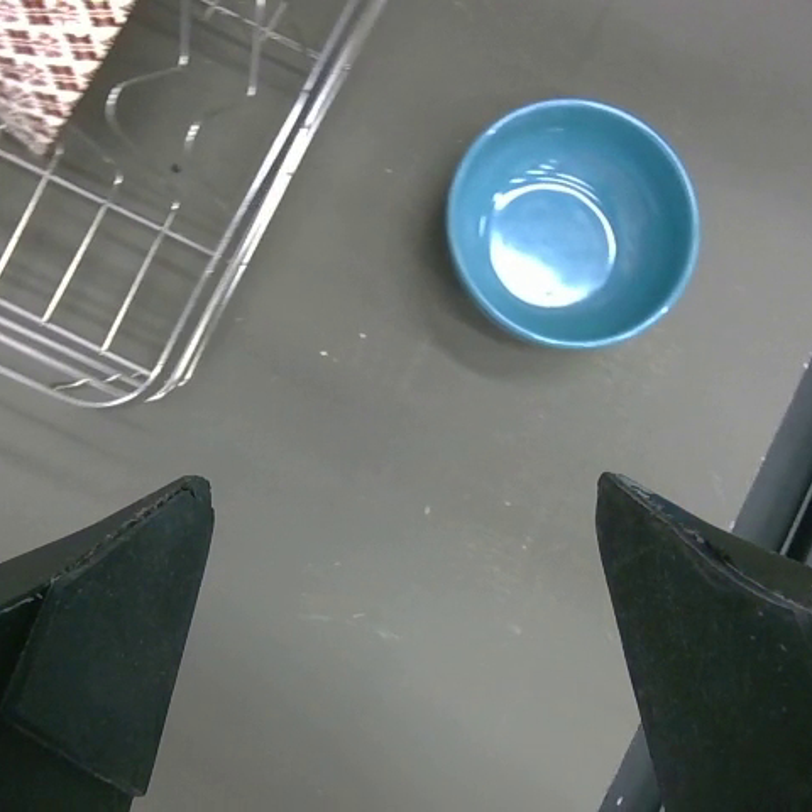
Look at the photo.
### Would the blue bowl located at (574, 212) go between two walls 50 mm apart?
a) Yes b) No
b

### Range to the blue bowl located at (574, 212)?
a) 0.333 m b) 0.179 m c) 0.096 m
a

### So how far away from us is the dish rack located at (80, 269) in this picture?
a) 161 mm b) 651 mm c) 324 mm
c

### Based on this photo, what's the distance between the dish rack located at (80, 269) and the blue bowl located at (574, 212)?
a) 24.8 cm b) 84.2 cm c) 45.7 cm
a

